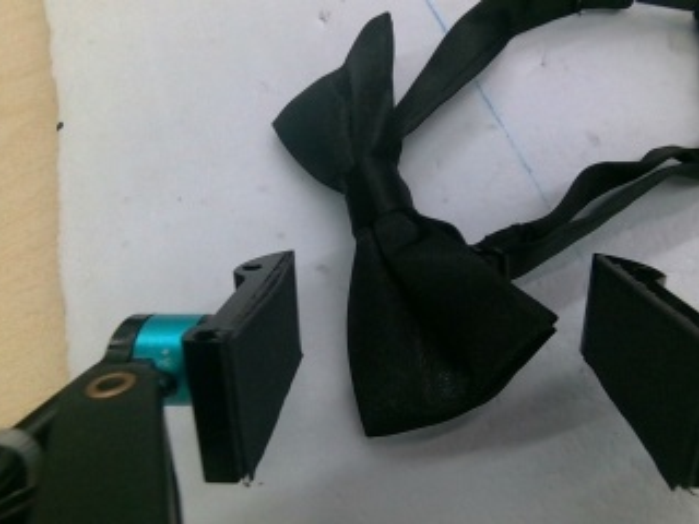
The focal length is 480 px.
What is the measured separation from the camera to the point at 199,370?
0.069 meters

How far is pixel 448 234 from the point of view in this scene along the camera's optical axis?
10.6cm

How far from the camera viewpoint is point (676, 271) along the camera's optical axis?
0.105 m

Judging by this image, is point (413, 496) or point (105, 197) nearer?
point (413, 496)

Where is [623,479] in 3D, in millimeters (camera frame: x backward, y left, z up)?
(-94, -58, -46)

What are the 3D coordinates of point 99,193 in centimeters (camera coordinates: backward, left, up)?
(-15.7, 7.8, 2.2)

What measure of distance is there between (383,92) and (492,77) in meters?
0.035

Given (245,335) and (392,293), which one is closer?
(245,335)

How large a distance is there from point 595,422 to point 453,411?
3.2cm

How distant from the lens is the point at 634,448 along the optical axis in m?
0.095

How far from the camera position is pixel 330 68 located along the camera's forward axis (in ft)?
0.496

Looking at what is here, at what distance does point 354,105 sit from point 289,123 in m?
0.021

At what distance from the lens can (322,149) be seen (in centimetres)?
13.0

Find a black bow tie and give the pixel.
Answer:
(413, 271)

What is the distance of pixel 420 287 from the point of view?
0.103m

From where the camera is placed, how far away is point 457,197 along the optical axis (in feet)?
0.411

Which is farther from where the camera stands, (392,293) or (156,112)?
(156,112)
